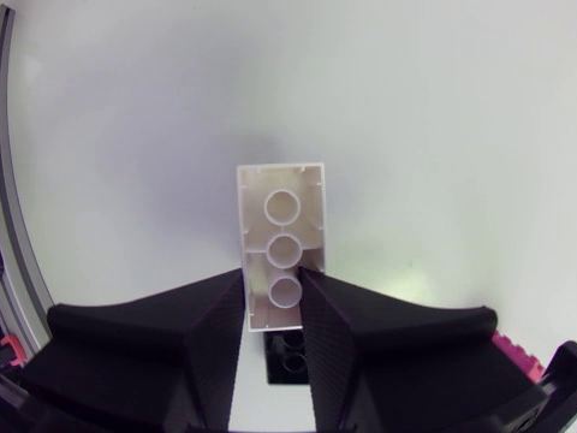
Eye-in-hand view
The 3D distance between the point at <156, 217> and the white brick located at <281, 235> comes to 8.8 cm.
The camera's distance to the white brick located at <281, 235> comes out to 11.8 cm.
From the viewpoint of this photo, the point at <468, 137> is 14.4 cm away.
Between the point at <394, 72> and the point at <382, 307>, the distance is 14.3 cm.
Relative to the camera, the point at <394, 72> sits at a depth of 14.5 cm.
